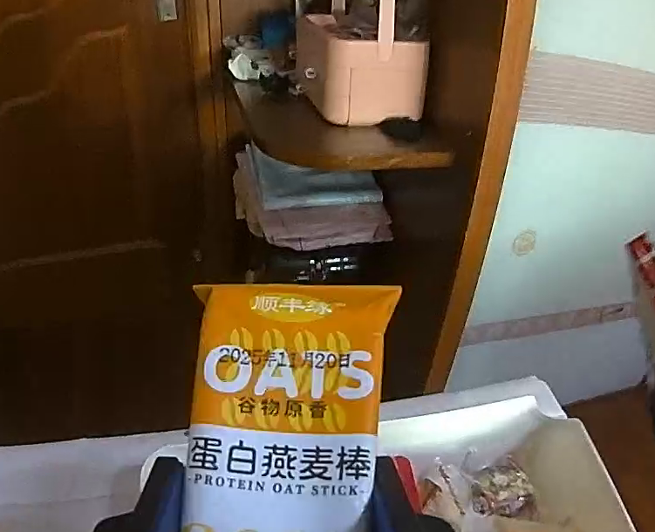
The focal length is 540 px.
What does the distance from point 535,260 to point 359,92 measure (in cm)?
44.1

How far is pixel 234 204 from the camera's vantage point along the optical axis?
1430 millimetres

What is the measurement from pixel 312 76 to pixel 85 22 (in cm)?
60.2

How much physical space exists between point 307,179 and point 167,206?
450 millimetres

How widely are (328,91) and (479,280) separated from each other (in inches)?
16.23

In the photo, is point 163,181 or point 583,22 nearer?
point 583,22

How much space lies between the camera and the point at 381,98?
33.98 inches

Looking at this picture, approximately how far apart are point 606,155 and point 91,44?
1.105 metres

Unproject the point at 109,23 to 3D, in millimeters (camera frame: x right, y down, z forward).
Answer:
(-480, -578, 1081)

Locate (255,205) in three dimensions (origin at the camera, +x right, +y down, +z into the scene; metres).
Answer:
(-0.151, -0.130, 1.129)

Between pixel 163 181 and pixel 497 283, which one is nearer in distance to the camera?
pixel 497 283

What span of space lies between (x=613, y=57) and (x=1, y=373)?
161.6 cm

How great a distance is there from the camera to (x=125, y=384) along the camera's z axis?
1.307 metres

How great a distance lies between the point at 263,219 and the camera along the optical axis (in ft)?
3.536

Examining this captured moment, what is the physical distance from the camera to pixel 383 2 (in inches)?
29.78

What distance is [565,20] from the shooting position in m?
0.678

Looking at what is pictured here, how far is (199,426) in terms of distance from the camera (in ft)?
0.363

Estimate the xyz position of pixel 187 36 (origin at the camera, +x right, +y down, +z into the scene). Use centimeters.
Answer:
(-30.9, -54.9, 115.1)

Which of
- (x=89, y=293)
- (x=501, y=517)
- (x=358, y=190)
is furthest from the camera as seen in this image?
(x=89, y=293)

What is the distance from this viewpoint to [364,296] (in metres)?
0.131

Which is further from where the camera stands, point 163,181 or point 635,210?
point 163,181

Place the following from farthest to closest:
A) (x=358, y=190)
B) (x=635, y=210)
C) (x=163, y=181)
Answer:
(x=163, y=181), (x=358, y=190), (x=635, y=210)

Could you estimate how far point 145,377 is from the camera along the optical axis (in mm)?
1331
